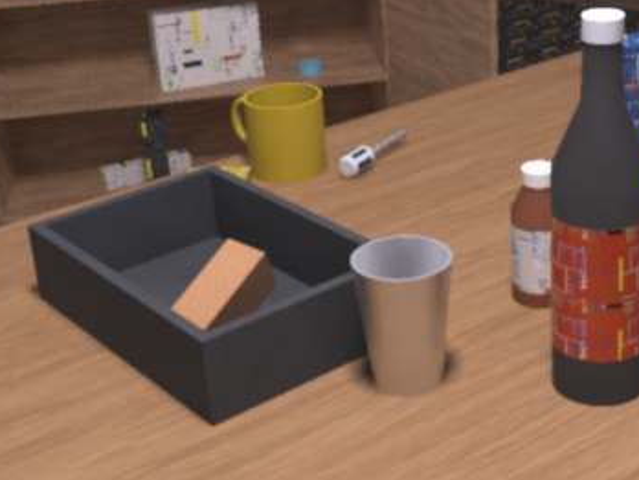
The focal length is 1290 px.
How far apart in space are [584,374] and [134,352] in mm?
372

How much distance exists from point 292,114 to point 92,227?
0.283 metres

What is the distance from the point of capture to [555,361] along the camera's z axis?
1003 mm

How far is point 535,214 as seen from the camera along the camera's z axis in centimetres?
109.9

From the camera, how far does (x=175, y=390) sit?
1047 mm

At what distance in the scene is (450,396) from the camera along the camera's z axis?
40.17 inches

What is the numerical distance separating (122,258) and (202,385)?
0.294m

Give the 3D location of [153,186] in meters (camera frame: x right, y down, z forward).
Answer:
(-0.161, -0.052, 1.264)

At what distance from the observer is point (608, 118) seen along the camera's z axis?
906 mm

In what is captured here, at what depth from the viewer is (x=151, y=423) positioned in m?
1.023

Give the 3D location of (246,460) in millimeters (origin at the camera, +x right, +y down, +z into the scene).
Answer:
(-53, 162, 966)

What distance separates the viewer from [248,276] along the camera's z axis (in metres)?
1.087

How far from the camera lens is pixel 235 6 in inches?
103.88
